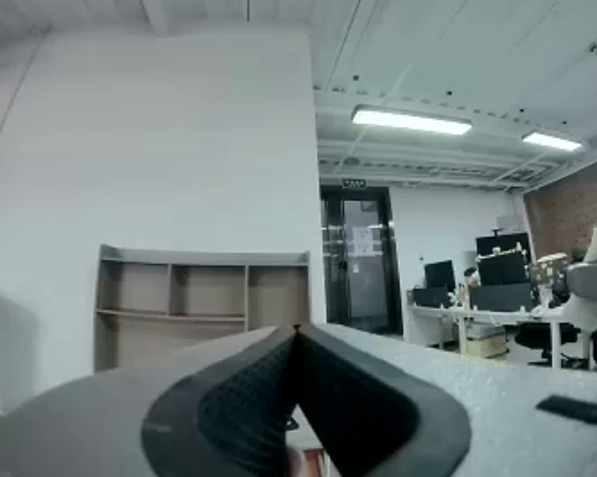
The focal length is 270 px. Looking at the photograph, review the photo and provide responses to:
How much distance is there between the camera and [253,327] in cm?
117.4

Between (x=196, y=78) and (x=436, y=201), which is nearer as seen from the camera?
(x=196, y=78)

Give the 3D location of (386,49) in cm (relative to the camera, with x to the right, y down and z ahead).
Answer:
(73.1, -150.3, 180.5)

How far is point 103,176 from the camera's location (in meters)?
1.153

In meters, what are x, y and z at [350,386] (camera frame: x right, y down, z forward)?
(0.017, 0.049, 0.085)

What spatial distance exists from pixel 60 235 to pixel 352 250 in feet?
12.794

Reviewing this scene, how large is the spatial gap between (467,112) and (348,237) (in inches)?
100.09

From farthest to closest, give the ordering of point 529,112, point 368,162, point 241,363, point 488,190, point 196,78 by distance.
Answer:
point 488,190, point 368,162, point 529,112, point 196,78, point 241,363

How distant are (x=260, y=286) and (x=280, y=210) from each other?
1.190 feet

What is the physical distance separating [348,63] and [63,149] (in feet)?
7.126

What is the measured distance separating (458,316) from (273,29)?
3430mm

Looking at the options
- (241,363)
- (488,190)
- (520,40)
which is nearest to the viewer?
(241,363)

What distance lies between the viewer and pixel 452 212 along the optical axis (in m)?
4.562

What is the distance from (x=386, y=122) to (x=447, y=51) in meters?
0.831

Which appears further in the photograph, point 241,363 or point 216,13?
point 216,13

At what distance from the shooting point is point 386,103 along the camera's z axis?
98.23 inches

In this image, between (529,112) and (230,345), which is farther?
(529,112)

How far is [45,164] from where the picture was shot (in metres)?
1.097

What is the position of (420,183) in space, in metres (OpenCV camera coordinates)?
(2.189, -0.932, 4.554)

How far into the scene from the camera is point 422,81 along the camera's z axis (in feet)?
7.157

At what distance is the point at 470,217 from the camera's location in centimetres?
459.5

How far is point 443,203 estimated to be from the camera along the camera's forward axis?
15.001 ft

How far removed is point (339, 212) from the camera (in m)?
4.470
